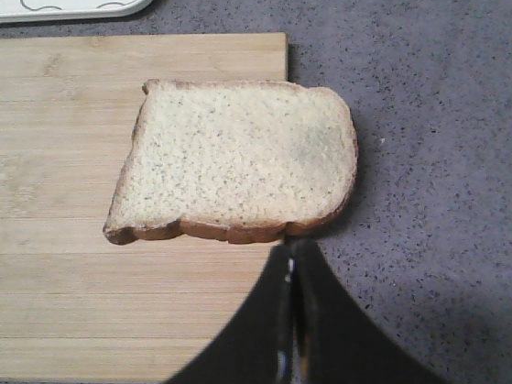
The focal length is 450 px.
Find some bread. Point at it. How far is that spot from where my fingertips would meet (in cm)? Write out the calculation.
Where the fingertips would meet: pixel (301, 278), depth ≈ 11.7 cm
Bread: pixel (234, 160), depth ≈ 26.7 cm
Forward = object depth - fingertip depth = 26.7 - 11.7 = 15.0 cm
Right of the fingertips ≈ -3.6 cm
Down from the fingertips ≈ -2.8 cm
Distance = √(forward² + right² + down²) = √(15.0² + (-3.6)² + (-2.8)²) = 15.7 cm
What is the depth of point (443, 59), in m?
0.346
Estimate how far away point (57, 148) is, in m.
0.298
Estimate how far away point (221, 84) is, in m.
0.298
